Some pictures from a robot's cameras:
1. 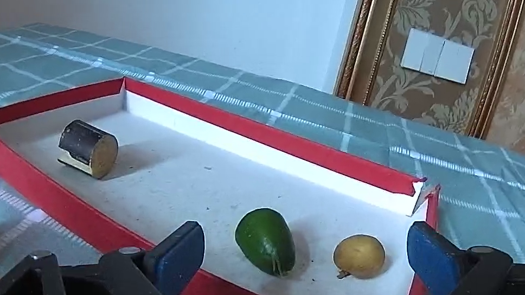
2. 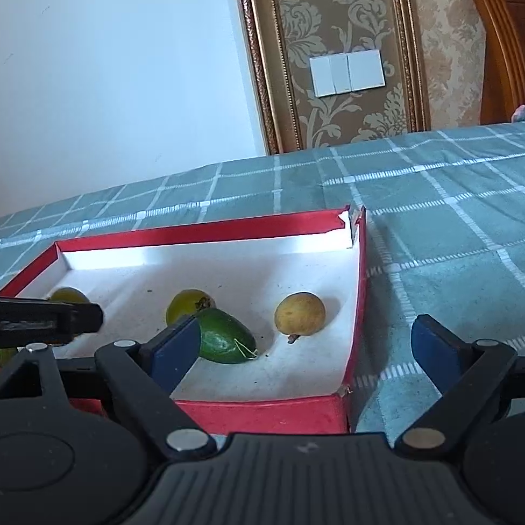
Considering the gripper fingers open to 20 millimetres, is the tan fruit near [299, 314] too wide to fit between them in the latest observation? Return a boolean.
true
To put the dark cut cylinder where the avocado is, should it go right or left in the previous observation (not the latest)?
right
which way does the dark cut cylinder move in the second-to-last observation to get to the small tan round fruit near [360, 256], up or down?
down
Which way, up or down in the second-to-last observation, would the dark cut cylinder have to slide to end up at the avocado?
down
